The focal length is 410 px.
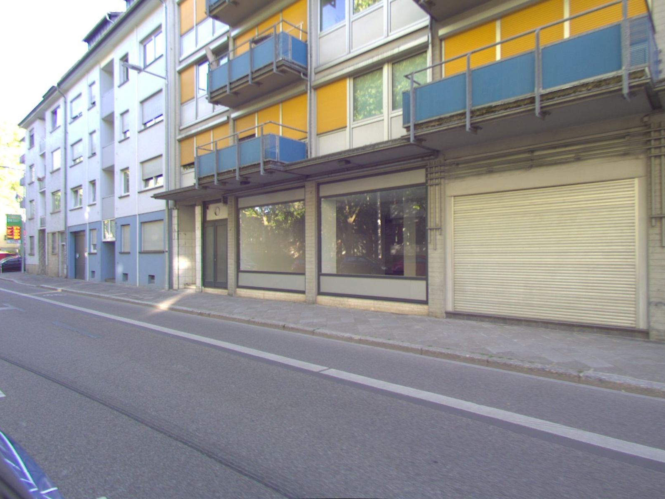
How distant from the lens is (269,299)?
13120mm

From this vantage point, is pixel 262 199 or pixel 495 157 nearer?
pixel 495 157

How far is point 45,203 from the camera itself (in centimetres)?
3361

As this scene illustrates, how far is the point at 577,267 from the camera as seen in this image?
23.7 ft

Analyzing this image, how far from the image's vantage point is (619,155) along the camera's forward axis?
6.76 meters

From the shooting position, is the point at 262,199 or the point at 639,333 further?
the point at 262,199

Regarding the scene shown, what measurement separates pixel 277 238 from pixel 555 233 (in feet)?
33.9

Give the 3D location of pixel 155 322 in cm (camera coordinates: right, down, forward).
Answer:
(-436, 176, 1039)

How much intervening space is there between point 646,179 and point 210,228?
43.3ft

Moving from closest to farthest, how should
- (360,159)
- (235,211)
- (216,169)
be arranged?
(360,159) → (216,169) → (235,211)

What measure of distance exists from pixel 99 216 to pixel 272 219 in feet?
44.3

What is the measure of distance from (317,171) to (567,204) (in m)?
5.97

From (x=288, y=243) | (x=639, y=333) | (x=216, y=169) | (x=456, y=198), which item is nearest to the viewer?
(x=639, y=333)

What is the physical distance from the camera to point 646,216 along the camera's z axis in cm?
652

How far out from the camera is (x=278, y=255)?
15.7 metres

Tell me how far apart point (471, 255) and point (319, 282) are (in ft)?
14.7

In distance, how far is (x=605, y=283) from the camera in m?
6.92

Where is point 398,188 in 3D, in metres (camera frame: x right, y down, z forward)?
(1.59, -1.41, 9.82)

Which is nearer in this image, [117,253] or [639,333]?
[639,333]

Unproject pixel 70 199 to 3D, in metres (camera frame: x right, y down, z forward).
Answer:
(-17.07, -3.14, 27.53)

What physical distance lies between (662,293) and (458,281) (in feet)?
11.4

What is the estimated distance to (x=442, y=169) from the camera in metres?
8.90

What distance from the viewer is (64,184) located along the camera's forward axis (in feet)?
93.5
